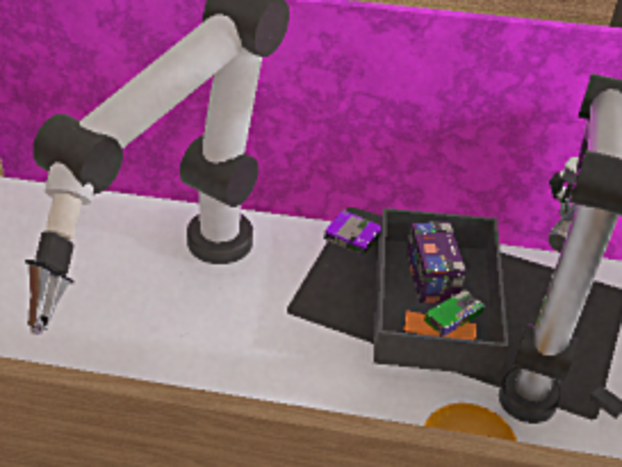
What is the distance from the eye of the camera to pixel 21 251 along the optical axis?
5.413ft

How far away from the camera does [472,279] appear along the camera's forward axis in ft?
5.46

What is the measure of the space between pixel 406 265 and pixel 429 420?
363mm

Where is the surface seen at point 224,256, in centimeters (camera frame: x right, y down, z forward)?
(-15.4, 4.0, 163.8)

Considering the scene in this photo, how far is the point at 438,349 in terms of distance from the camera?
1.47 m

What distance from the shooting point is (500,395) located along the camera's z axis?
146.1 centimetres

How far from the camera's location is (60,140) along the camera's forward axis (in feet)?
4.44

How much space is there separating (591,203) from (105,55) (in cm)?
115.9

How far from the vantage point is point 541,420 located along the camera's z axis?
143.5cm

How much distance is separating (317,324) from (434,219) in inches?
11.69

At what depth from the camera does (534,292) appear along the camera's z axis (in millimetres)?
1652

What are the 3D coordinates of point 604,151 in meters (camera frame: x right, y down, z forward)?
(0.368, -0.102, 1.209)

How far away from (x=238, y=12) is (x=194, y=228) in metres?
0.43

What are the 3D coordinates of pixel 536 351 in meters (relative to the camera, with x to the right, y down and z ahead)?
(0.324, 0.171, 1.363)

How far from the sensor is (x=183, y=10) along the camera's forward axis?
6.115ft

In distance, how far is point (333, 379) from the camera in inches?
58.29

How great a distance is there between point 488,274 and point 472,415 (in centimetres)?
32.7
